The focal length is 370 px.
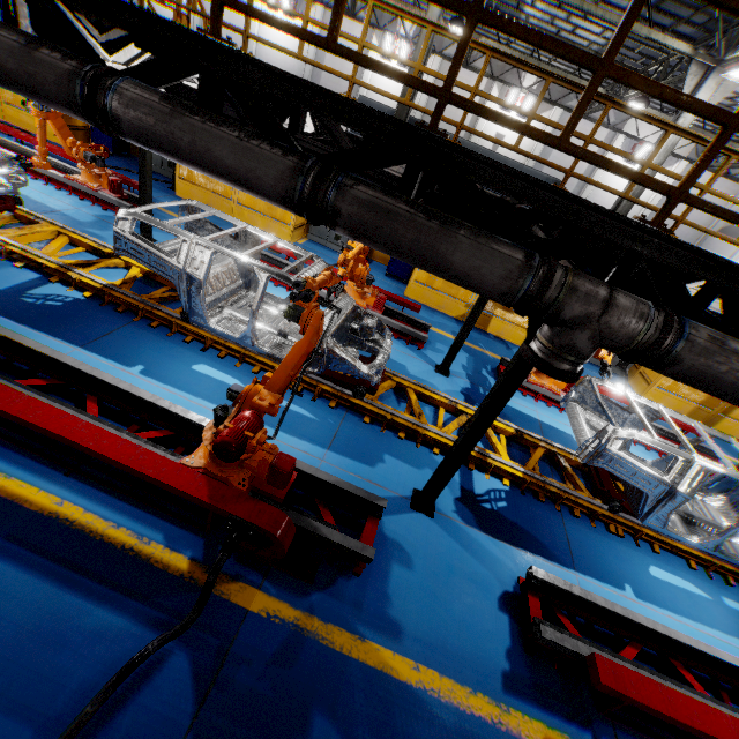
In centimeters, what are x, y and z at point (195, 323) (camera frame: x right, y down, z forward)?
(-285, -75, 606)

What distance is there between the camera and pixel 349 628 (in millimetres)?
3793

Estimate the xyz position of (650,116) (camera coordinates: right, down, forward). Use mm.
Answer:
(4271, -3850, 5613)

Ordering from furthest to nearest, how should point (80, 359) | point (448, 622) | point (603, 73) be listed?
1. point (80, 359)
2. point (448, 622)
3. point (603, 73)

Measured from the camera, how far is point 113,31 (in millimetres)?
6230

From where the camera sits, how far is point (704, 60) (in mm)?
9703

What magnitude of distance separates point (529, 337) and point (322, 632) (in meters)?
3.56

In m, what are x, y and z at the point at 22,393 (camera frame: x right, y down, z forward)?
(-3.71, 0.25, 3.96)

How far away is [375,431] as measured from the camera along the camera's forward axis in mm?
6266

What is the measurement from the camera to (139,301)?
650 cm

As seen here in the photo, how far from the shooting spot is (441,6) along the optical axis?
2.68m

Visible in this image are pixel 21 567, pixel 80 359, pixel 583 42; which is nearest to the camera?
pixel 21 567

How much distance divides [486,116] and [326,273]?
2.78m

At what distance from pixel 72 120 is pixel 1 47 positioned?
40.1 ft

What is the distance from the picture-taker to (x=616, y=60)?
15.5 metres

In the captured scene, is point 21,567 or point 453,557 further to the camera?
point 453,557

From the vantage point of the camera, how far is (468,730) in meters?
3.46

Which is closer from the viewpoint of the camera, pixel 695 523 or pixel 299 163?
pixel 299 163

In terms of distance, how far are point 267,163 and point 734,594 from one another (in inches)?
364

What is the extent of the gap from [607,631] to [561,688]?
4.05 feet

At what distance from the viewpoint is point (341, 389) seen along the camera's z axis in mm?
6410

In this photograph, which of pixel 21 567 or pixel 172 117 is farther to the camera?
pixel 21 567

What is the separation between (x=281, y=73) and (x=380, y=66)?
856mm
